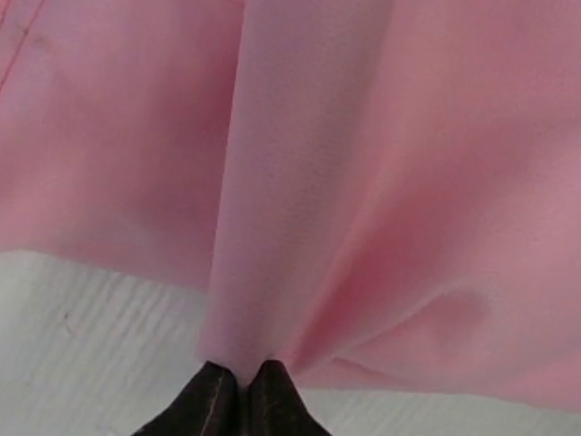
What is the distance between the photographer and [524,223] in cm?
18.5

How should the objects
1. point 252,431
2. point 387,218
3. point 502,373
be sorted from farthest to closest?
1. point 502,373
2. point 387,218
3. point 252,431

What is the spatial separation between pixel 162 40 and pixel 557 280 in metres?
0.126

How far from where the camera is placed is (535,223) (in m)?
0.186

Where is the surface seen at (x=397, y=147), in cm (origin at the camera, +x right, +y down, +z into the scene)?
(2.7, -1.7, 17.3)

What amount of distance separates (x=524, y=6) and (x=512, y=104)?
2.4 centimetres

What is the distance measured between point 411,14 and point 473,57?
23 millimetres

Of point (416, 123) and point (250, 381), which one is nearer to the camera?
point (250, 381)

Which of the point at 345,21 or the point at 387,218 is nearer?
the point at 345,21

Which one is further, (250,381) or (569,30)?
(569,30)

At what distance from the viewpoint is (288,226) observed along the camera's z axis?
13.9 cm

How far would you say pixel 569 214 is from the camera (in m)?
0.187

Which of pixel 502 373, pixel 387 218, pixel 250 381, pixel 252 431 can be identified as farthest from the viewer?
pixel 502 373

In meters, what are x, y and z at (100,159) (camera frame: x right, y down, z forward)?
(-0.050, -0.015, 0.181)

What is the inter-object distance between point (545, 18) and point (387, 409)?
12.1 centimetres

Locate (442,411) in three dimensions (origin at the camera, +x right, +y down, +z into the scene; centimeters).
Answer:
(4.9, 6.2, 21.3)

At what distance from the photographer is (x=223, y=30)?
17.8 cm

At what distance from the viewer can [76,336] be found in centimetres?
20.2

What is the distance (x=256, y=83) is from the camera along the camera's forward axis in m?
0.142

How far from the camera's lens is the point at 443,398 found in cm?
21.2

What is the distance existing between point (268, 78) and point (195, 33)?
0.045 m

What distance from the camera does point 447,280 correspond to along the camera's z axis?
0.605 feet

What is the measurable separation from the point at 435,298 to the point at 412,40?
0.223 feet
